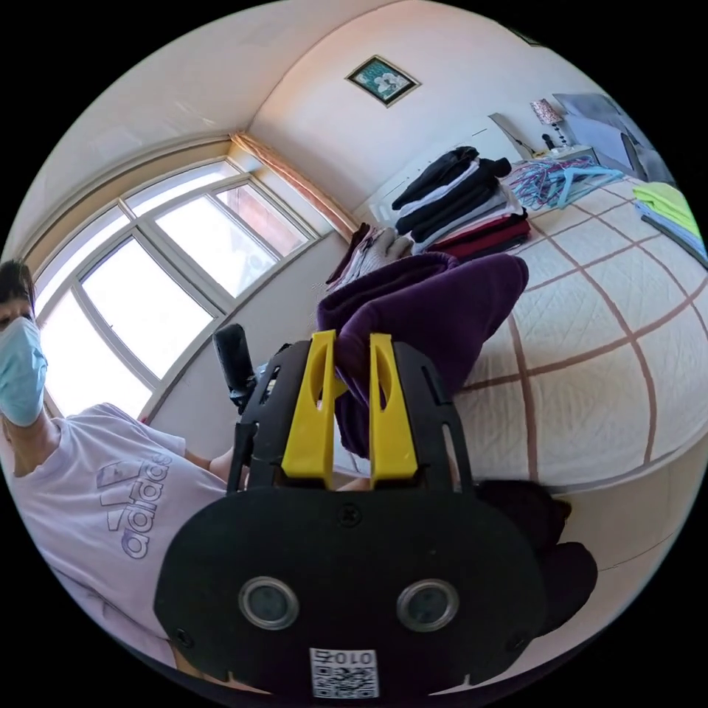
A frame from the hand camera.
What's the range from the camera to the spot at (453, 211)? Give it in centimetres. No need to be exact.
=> 41 centimetres
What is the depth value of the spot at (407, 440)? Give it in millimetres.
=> 68 millimetres
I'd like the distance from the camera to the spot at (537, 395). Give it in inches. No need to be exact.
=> 8 inches
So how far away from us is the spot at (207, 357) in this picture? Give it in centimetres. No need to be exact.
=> 101 centimetres
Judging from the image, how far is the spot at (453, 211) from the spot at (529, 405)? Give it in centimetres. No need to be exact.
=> 48 centimetres
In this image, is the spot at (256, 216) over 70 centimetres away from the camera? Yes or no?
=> yes
